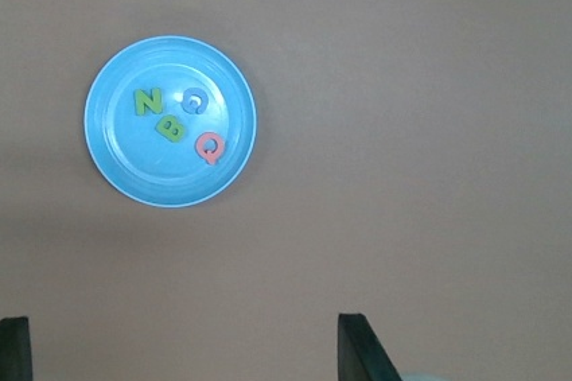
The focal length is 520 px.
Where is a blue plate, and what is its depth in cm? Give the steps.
Location: (150, 168)
Opposite edges: (84, 122), (256, 122)
Size in the image = 256 − 84 = 172 px
Actual size ≈ 20.0 cm
Depth = focal length × actual size ÷ size in the image = 520 × 20.0 ÷ 172 = 60.5 cm
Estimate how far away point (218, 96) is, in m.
0.621
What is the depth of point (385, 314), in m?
0.645
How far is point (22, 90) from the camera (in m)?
0.617
